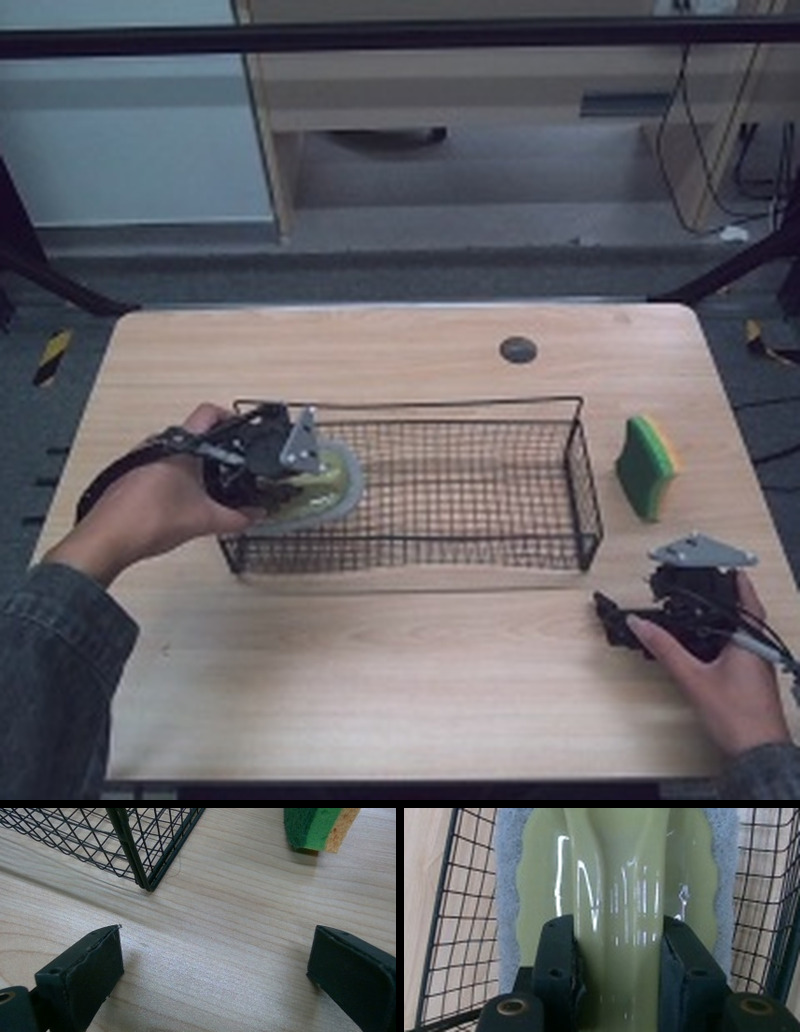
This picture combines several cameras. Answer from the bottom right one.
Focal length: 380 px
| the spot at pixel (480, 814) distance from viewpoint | 25.7 centimetres |
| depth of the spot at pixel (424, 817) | 27.4 centimetres |
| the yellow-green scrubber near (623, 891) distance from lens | 8.8 centimetres |
